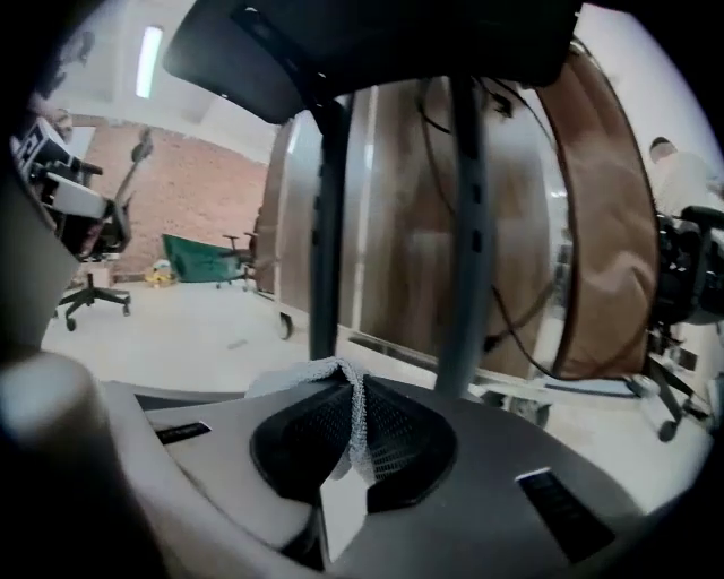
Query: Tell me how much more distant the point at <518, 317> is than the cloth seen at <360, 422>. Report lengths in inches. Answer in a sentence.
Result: Seen from the camera, the point at <518, 317> lies further off than the cloth seen at <360, 422> by about 4.4 in.
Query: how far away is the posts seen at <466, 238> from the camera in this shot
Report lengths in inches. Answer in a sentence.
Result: From the lens, the posts seen at <466, 238> are about 6.3 in away.
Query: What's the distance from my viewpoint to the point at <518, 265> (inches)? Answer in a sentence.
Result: The point at <518, 265> has a depth from the camera of 8.1 in.
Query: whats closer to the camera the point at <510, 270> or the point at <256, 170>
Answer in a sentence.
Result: Between the point at <510, 270> and the point at <256, 170>, the one closer to the camera is the point at <510, 270>.
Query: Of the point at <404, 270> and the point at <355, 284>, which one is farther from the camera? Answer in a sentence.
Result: In terms of distance to the camera, between the point at <355, 284> and the point at <404, 270> the larger belongs to the point at <355, 284>.
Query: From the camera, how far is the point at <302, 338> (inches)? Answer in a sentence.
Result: The camera's distance to the point at <302, 338> comes out to 27.8 in.
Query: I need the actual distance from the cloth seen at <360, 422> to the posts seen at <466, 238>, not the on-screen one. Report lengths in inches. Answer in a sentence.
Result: Measured in 3D, the distance from the cloth seen at <360, 422> to the posts seen at <466, 238> is 7.5 in.
